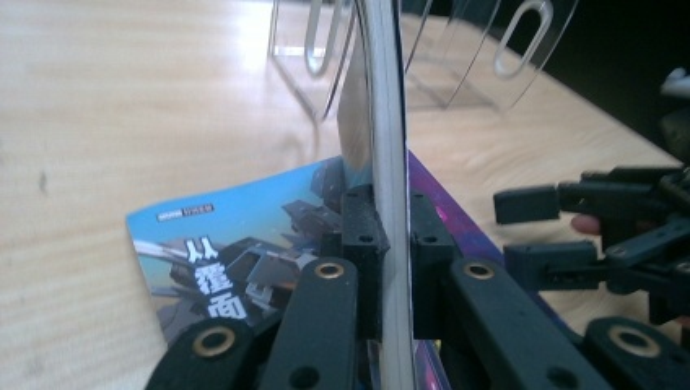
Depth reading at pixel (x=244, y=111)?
28.0 centimeters
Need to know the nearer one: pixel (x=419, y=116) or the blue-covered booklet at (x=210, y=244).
the blue-covered booklet at (x=210, y=244)
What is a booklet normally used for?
A booklet is normally used for reading.
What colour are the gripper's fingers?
The gripper's fingers are black.
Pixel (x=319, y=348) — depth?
5.2 centimeters
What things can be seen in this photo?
There are black gripper fingers, a thin book or booklet held upright, colourful booklets lying flat, clear holders with oval cut-outs and a wooden-looking table.
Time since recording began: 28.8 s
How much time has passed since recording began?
28.8 seconds have passed since recording began.
